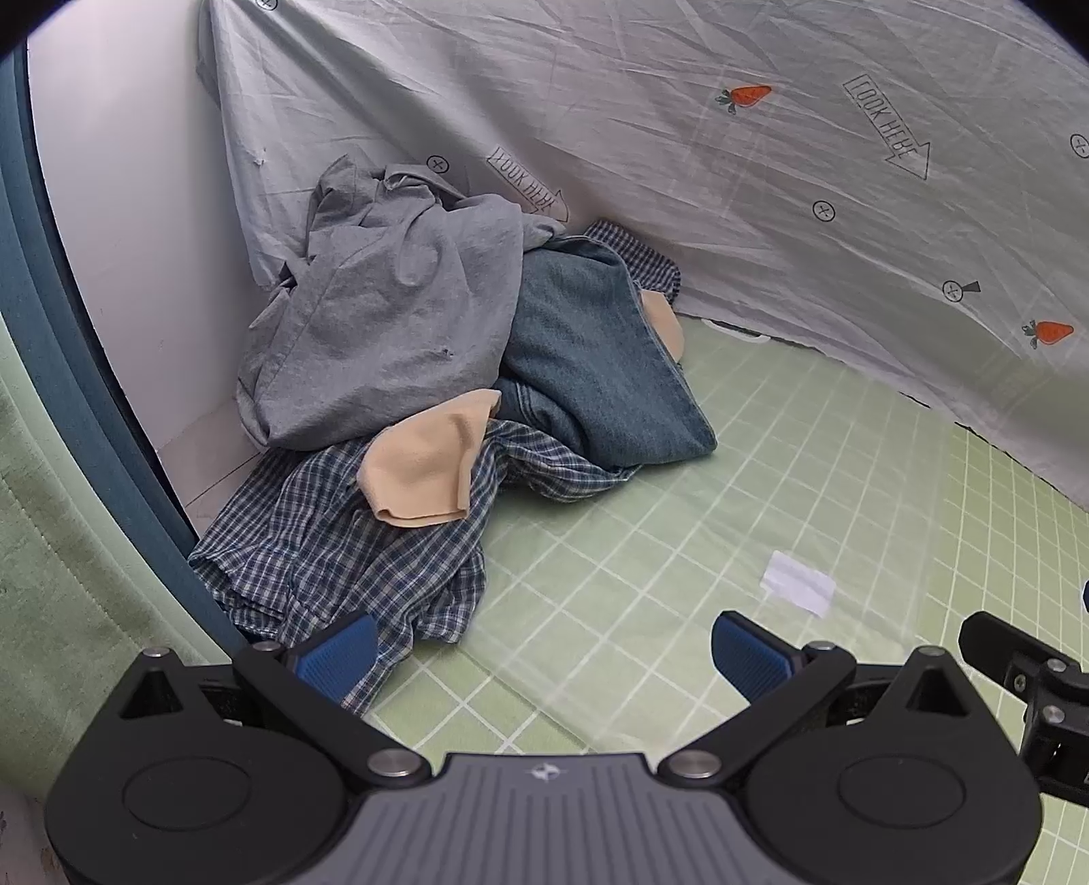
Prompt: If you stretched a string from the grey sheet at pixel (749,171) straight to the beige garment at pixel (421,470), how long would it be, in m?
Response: I get 0.557 metres.

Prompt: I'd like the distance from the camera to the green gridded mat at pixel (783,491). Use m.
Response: It's about 0.413 metres away.

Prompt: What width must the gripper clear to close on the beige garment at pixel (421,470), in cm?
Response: 6.4 centimetres or so.

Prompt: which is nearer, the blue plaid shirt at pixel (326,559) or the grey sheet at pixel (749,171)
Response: That's the blue plaid shirt.

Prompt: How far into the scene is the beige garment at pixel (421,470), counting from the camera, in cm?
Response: Approximately 30.0 centimetres.

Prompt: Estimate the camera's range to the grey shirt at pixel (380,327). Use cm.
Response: It's roughly 40.5 centimetres from the lens.

